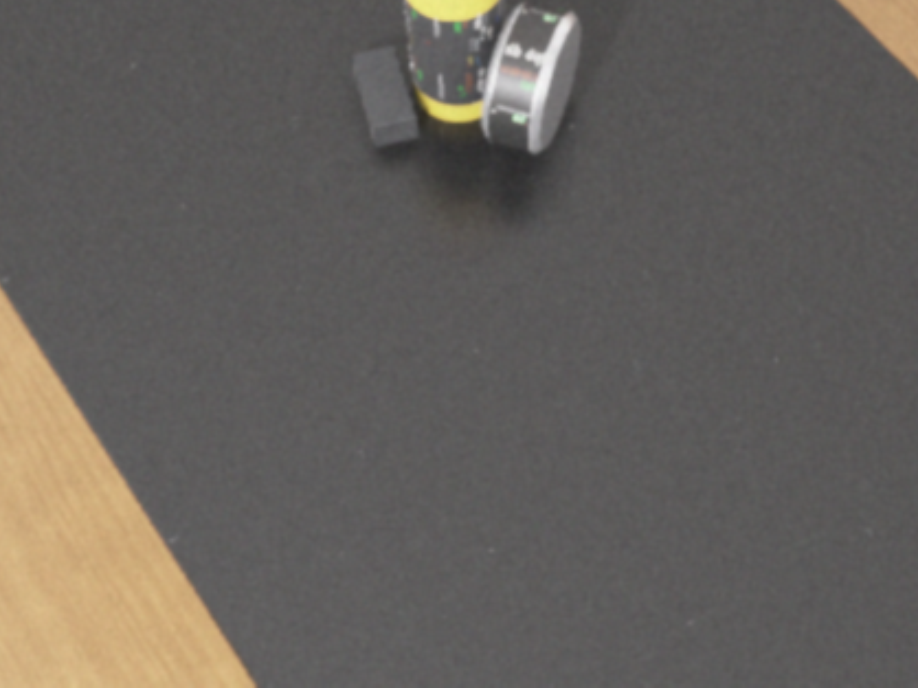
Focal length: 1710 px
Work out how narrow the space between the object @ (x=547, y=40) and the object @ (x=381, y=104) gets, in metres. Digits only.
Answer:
0.043
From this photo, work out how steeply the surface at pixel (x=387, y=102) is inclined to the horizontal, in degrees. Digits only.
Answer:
0
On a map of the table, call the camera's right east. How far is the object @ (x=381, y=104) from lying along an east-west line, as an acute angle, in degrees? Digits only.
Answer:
75
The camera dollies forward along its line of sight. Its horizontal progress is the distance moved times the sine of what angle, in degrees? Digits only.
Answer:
28
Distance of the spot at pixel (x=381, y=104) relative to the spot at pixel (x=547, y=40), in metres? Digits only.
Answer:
0.117
